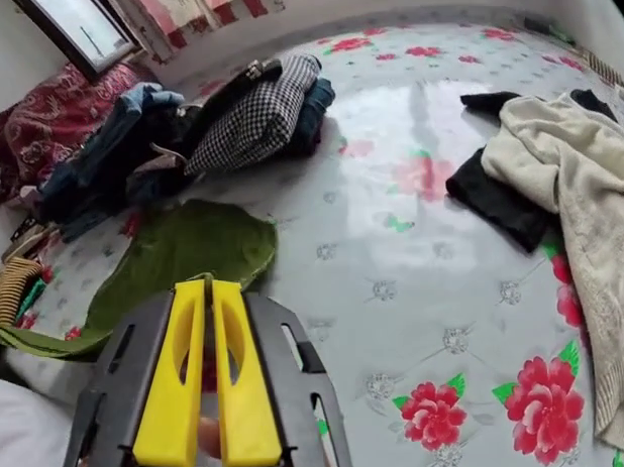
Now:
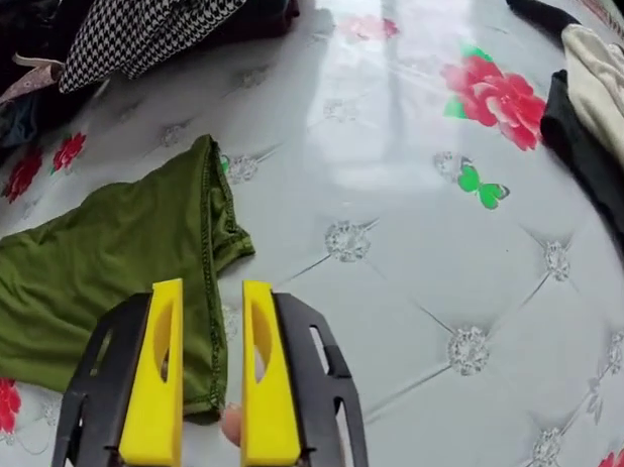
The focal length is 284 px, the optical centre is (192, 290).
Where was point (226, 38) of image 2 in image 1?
[278, 157]
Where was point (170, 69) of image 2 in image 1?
[247, 172]
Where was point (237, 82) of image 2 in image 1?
[283, 183]
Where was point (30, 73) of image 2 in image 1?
[161, 157]
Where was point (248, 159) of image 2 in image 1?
[285, 221]
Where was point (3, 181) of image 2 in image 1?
[119, 224]
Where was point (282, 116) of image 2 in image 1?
[303, 201]
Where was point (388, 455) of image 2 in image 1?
[346, 337]
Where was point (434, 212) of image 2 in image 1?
[369, 237]
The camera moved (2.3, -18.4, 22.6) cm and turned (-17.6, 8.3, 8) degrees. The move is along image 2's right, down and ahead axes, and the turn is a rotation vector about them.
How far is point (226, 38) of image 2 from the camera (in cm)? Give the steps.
Match in image 1: (278, 157)
Lens distortion: too large to triangulate
Estimated depth ≈ 30.0 cm
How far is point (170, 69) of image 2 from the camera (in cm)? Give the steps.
Match in image 1: (247, 172)
Lens distortion: too large to triangulate
Estimated depth ≈ 34.9 cm
